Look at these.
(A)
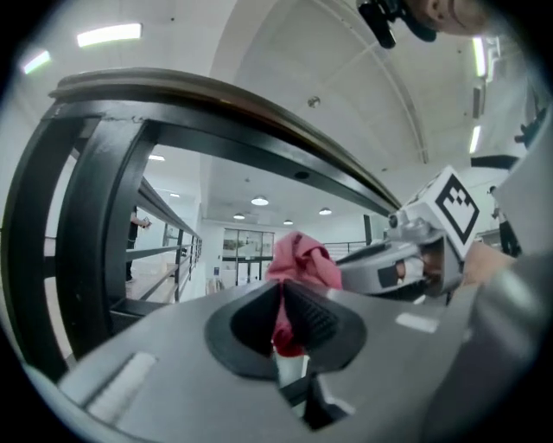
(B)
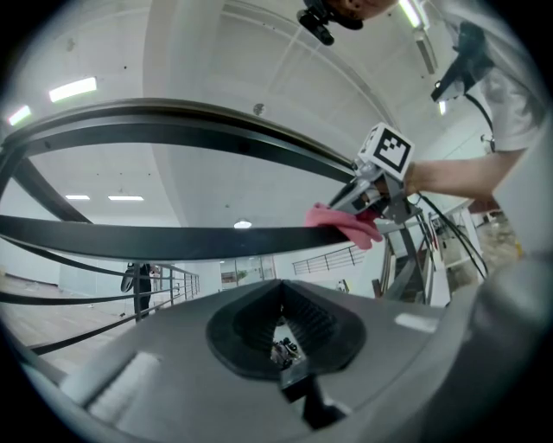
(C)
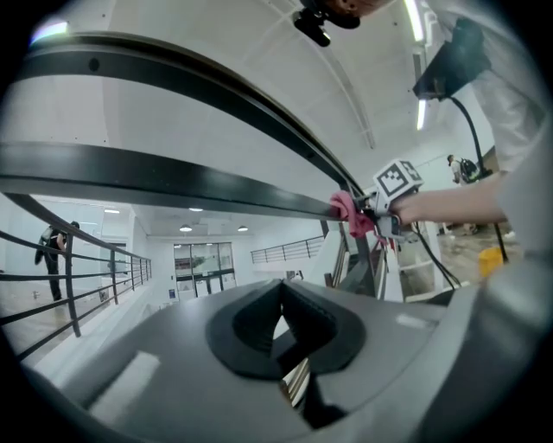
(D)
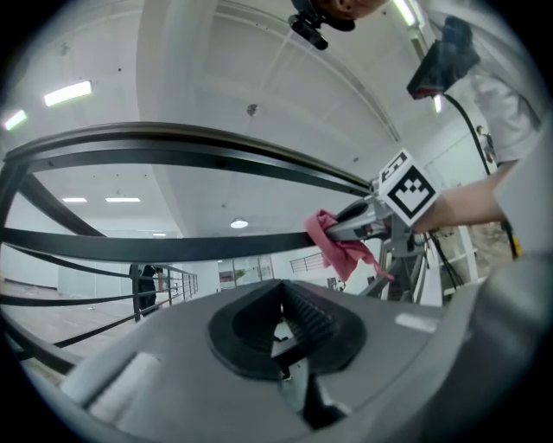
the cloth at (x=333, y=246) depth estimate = 24 centimetres
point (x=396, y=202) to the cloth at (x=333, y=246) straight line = 14 centimetres
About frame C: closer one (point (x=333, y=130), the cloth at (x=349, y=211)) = the cloth at (x=349, y=211)
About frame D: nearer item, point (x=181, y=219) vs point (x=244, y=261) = point (x=181, y=219)
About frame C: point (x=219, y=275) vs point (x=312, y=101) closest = point (x=312, y=101)
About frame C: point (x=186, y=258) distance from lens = 550 centimetres
